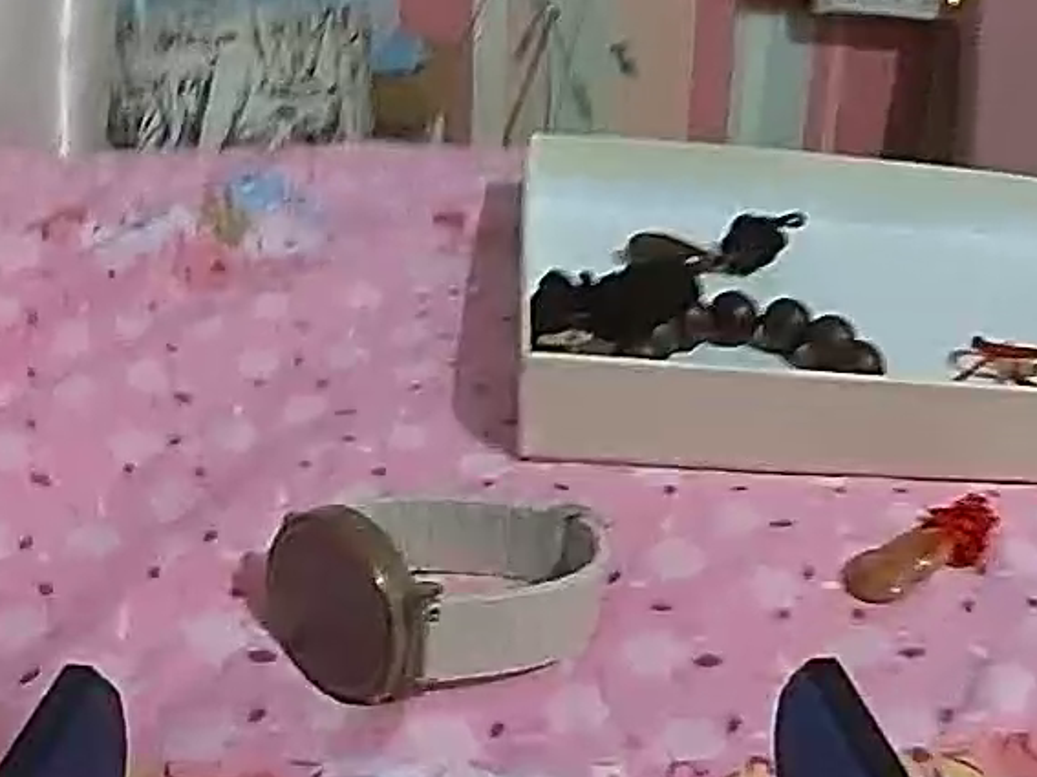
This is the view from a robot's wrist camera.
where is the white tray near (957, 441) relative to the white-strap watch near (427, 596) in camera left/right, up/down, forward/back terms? right by 16 cm, up by 3 cm, forward by 8 cm
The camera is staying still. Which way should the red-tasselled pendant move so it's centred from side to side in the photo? left
